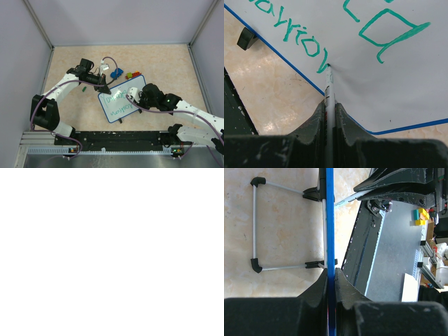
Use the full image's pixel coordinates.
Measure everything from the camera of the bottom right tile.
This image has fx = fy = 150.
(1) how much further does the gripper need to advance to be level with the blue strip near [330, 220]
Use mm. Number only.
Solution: 11
